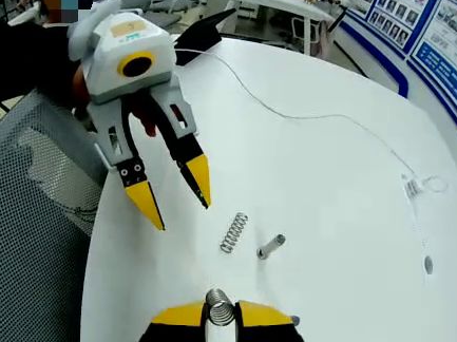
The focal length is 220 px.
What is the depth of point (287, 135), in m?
0.38
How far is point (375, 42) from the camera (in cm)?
201.1
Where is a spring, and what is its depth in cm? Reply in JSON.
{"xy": [241, 219], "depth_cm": 27.8}
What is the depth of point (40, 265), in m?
0.19
